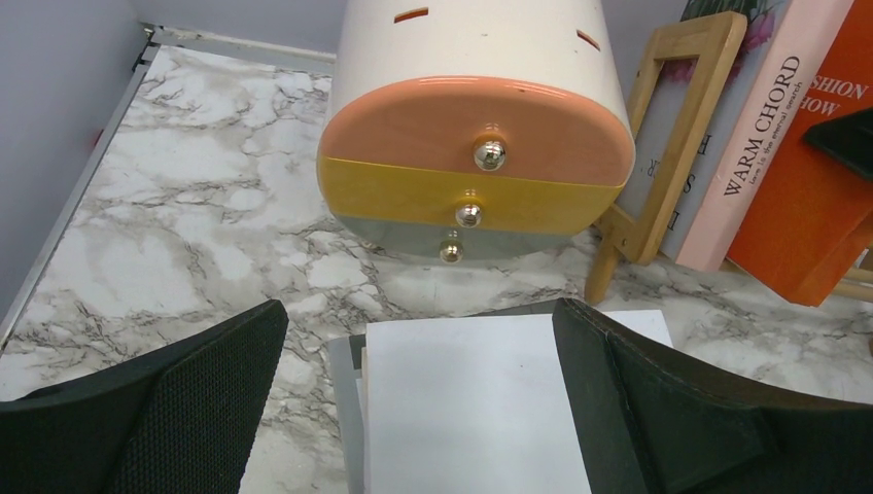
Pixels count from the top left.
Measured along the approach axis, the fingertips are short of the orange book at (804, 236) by 5 inches.
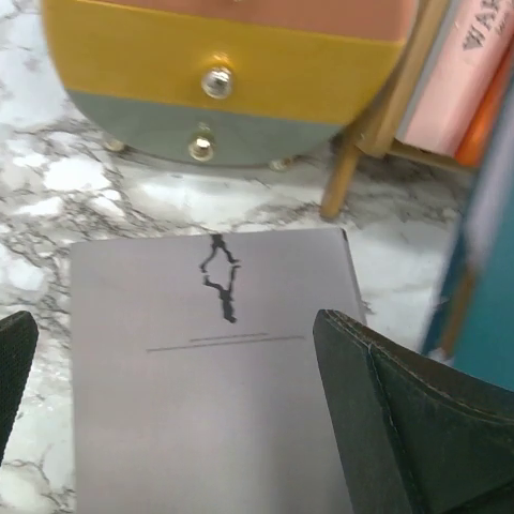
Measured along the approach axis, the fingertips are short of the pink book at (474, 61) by 7 inches.
